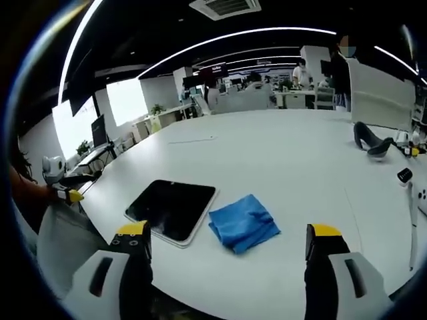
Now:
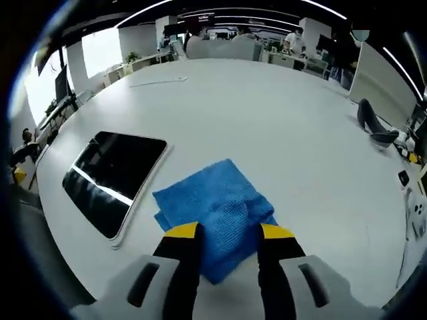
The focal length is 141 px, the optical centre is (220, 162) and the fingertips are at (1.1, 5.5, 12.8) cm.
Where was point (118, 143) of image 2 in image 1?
[176, 188]
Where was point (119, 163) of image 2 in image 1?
[180, 200]
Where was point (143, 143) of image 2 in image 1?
[197, 188]
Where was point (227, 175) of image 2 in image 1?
[250, 202]
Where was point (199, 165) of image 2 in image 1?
[236, 198]
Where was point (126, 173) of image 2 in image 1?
[188, 206]
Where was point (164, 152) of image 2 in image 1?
[215, 193]
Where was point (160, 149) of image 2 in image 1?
[211, 191]
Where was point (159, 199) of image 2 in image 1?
[212, 215]
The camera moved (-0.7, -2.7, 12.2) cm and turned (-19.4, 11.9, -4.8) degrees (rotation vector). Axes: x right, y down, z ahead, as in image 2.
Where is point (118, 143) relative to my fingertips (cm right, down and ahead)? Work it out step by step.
Match in image 1: (176, 188)
Lens distortion: too large to triangulate
Depth by eye ≈ 20.2 cm
Right of the camera ≈ -18.4 cm
Down from the camera ≈ -3.5 cm
Offset = (right, down, depth) - fingertips = (-18.4, -3.5, 20.2) - (1.1, 5.5, 12.8) = (-19.5, -9.0, 7.4) cm
Would closing now pinch that exact spot? no
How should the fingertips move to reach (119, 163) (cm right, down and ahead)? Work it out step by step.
Match in image 1: (180, 200)
Lens distortion: too large to triangulate
Depth by eye ≈ 17.2 cm
Right of the camera ≈ -15.4 cm
Down from the camera ≈ 0.1 cm
Offset = (right, down, depth) - fingertips = (-15.4, 0.1, 17.2) - (1.1, 5.5, 12.8) = (-16.5, -5.4, 4.4) cm
Would closing now pinch that exact spot? no
